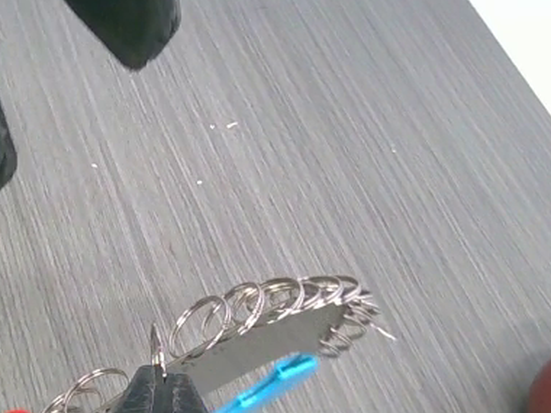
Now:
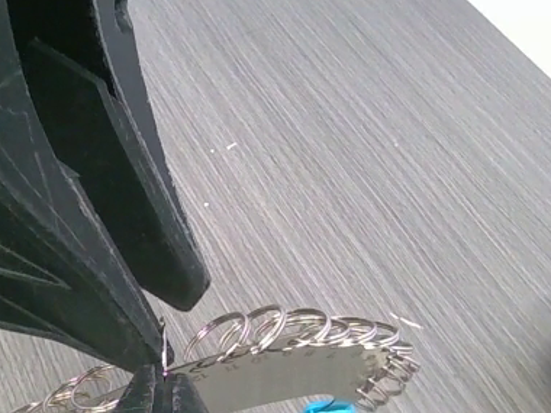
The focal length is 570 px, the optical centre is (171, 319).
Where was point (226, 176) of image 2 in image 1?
[223, 155]
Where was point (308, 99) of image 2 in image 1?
[313, 88]
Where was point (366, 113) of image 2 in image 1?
[368, 113]
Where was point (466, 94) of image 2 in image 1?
[465, 110]
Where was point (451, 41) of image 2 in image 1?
[458, 53]
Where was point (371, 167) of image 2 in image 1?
[367, 169]
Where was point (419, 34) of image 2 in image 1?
[429, 40]
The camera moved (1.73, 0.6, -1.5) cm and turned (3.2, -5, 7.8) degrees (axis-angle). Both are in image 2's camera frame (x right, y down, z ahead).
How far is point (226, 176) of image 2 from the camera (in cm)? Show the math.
Same point in image 1: (223, 155)
Lens distortion: small
Corrected for the turn = (223, 155) rotated by (-3.2, 5, -7.8) degrees = (252, 179)
Shift in x = 252 - 226 = 26 px
Pixels from centre = 252 - 171 = 81 px
Depth = (focal length * move right - pixels from centre * move ahead) / shift = (570 * 1.73 - 81 * (-1.5)) / 26 = (986.1 - (-121.5)) / 26 = 1107.6 / 26 = 42.6 cm
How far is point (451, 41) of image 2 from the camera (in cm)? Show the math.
Same point in image 1: (458, 53)
Lens distortion: small
Corrected for the turn = (458, 53) rotated by (-3.2, 5, -7.8) degrees = (476, 39)
Shift in x = 476 - 451 = 25 px
Pixels from centre = 476 - 171 = 305 px
Depth = (focal length * move right - pixels from centre * move ahead) / shift = (570 * 1.73 - 305 * (-1.5)) / 25 = (986.1 - (-457.5)) / 25 = 1443.6 / 25 = 57.7 cm
